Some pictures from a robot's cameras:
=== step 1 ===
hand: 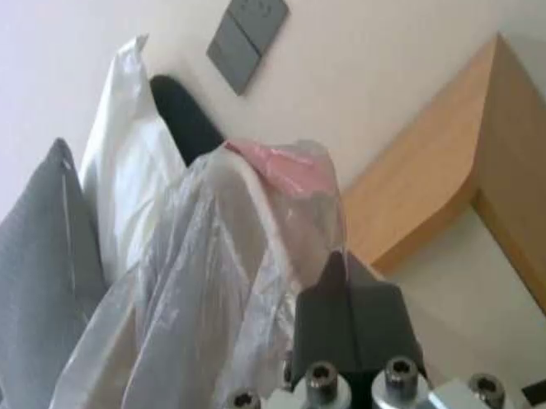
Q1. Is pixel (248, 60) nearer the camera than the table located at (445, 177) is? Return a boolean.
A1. False

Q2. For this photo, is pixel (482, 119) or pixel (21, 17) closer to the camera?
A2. Pixel (482, 119).

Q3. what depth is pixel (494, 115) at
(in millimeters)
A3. 379 millimetres.

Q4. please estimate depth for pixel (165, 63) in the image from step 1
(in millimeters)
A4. 870 millimetres.

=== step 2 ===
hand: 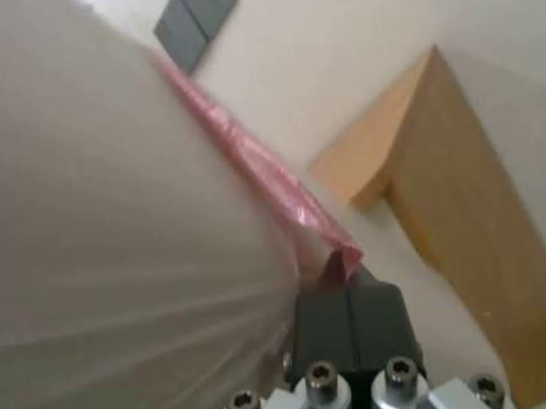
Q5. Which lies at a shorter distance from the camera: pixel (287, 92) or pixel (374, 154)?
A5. Pixel (374, 154).

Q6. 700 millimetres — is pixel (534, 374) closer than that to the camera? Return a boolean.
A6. True

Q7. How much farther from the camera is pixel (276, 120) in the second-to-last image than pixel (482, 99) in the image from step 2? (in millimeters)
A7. 226 millimetres.

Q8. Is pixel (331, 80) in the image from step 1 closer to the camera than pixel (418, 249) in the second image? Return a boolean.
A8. False

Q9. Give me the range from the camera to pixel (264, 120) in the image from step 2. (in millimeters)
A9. 754 millimetres.

